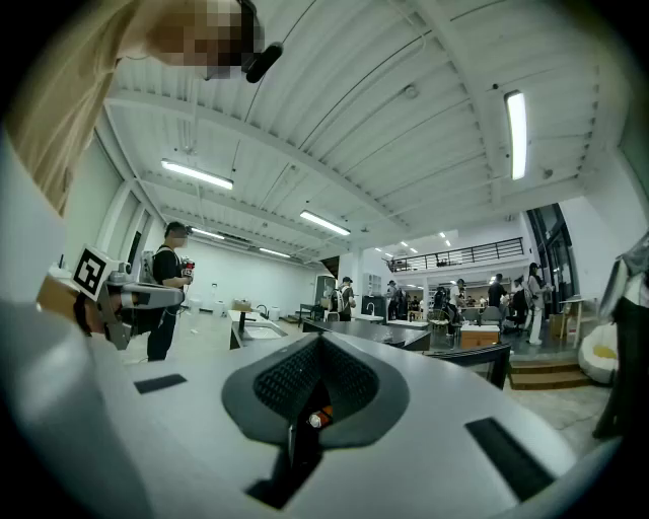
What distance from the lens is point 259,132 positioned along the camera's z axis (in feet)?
4.816

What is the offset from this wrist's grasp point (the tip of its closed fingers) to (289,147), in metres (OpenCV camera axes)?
(-0.438, -1.464, 1.591)

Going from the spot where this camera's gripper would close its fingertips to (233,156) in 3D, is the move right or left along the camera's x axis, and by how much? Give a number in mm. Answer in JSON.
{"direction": "left", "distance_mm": 1388}

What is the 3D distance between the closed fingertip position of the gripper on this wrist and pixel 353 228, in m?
3.939

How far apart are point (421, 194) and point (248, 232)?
16.554 ft

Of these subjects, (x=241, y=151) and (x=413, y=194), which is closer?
(x=241, y=151)

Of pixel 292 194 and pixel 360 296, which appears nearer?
pixel 292 194

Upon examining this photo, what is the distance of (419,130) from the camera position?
50.35 inches

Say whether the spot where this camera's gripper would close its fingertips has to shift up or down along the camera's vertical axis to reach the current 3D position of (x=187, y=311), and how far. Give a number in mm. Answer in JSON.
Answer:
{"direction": "down", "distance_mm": 1973}

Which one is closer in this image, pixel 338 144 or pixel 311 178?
pixel 338 144

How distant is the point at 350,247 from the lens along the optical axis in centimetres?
491.4

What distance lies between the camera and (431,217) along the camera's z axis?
9.399 feet

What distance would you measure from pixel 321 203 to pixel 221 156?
6.524 ft

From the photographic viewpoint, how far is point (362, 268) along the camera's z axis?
4.480 m

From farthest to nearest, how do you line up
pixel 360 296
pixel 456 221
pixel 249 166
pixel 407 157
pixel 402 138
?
pixel 360 296, pixel 456 221, pixel 249 166, pixel 407 157, pixel 402 138

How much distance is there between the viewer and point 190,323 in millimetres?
3203

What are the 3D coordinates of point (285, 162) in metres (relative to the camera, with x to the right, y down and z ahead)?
(-0.580, -1.418, 2.049)

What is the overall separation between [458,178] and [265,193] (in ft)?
11.241

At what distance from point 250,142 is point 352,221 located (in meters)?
2.655

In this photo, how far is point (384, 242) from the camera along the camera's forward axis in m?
3.891

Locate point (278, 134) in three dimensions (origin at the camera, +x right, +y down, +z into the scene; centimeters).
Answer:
(-57.6, -154.7, 157.9)

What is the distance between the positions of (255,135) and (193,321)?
16.200 feet

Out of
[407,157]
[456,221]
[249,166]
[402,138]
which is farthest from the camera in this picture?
[456,221]

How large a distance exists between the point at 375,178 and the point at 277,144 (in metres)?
1.516

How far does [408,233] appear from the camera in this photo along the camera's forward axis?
337.5 cm

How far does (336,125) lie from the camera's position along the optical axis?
142.7 centimetres

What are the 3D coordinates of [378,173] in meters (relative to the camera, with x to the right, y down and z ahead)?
(0.828, -1.260, 2.077)
